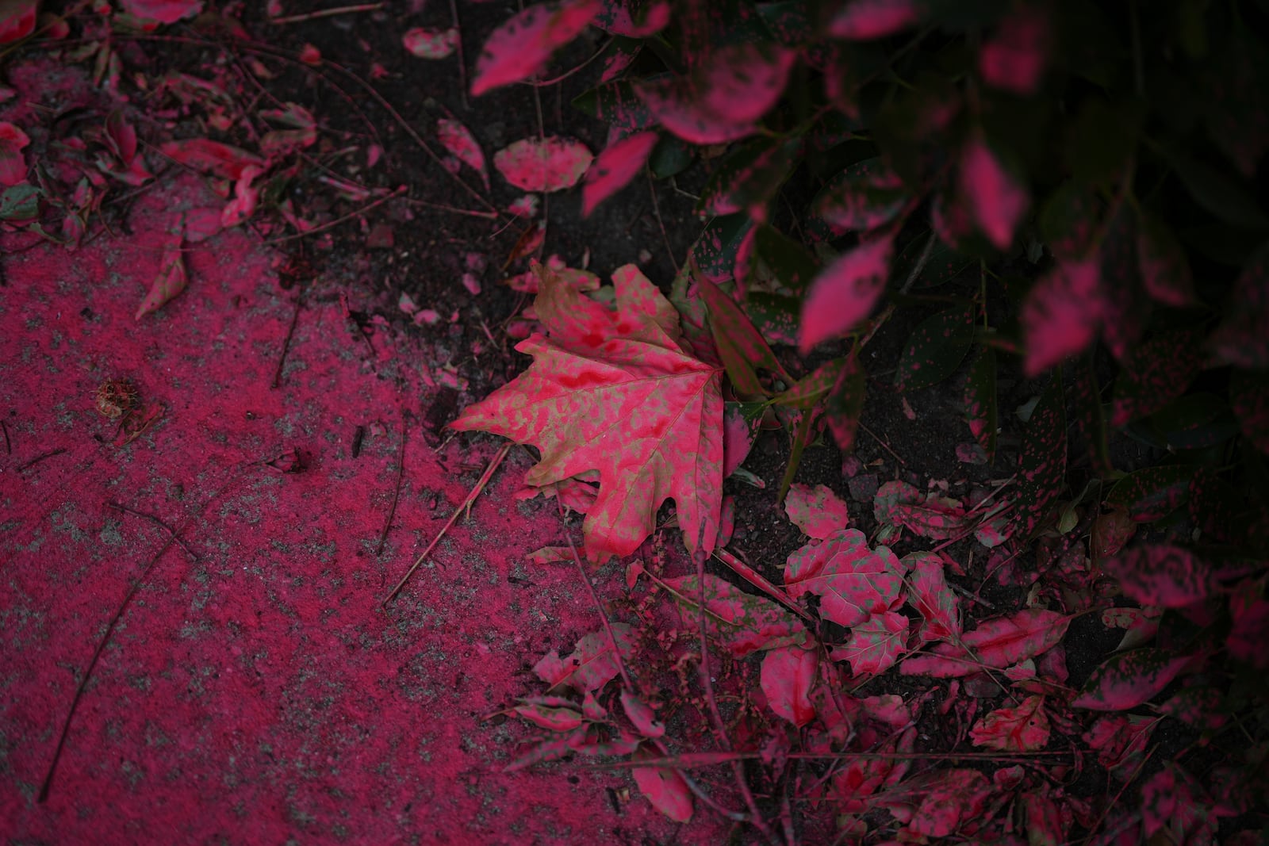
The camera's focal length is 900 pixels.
Need depth of the small stick on ground seen at (450, 520) from the camera.
Answer:
409 millimeters
Please tell me the depth of the speckled leaf seen at (617, 412) as seen from the camera.
Answer:
388 millimeters
Could you estimate how far the point at (318, 256) is from the camera?
Answer:
447 millimeters
Guess how far the point at (1139, 37) is from the lens.
Answer:
270 millimeters
Quick one: depth of the point at (734, 433)?
Answer:
395 millimeters
Report the depth value at the point at (195, 668).
Answer:
387 millimeters
